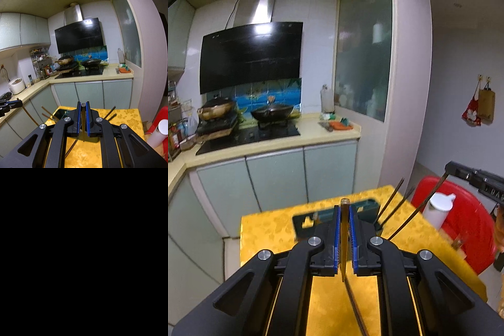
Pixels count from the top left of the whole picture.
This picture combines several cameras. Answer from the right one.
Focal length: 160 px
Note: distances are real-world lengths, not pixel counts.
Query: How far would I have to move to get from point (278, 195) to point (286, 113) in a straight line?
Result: Best guess: 57.7 centimetres.
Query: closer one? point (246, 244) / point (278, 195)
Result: Point (246, 244) is the nearer one.
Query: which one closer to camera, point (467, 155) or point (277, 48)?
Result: The nearer one is point (277, 48).
